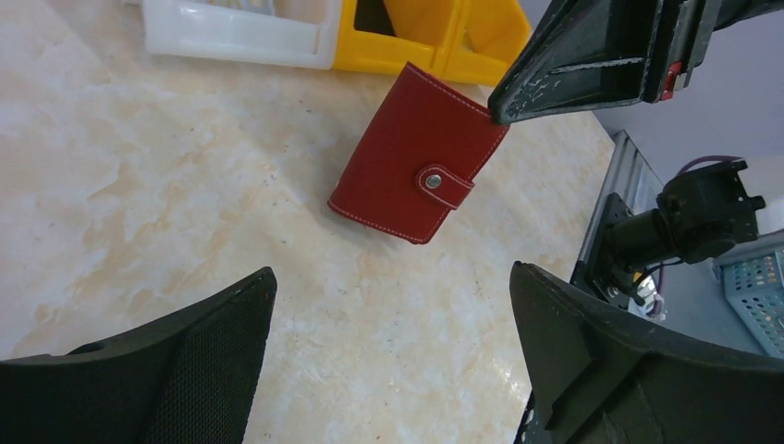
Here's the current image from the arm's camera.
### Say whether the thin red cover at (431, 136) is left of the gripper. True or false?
false

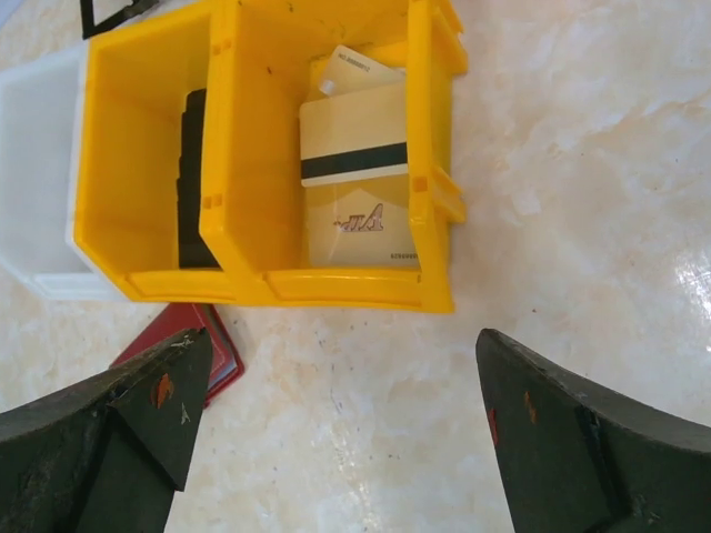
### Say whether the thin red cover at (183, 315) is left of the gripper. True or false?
true

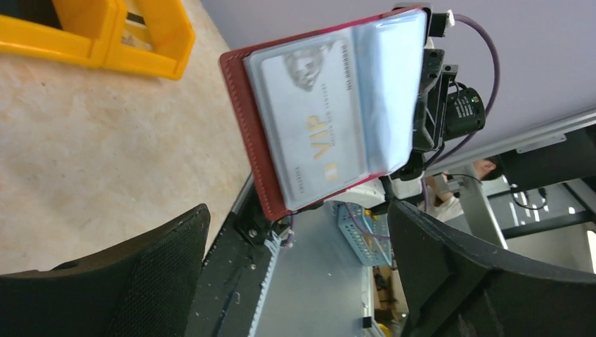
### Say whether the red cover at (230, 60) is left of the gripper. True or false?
true

